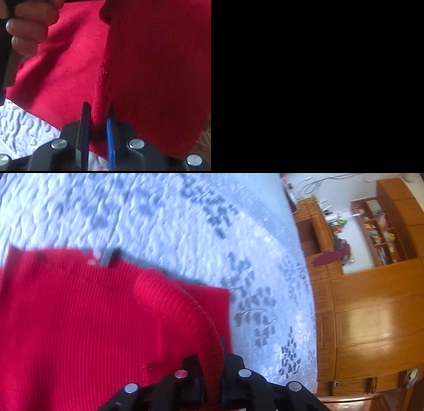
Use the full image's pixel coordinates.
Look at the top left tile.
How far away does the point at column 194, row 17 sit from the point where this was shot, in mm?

193 mm or so.

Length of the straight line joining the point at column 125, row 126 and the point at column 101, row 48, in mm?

About 174 mm, straight-line.

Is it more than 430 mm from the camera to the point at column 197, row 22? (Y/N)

N

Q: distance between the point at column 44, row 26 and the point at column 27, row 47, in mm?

Somewhere around 21 mm.

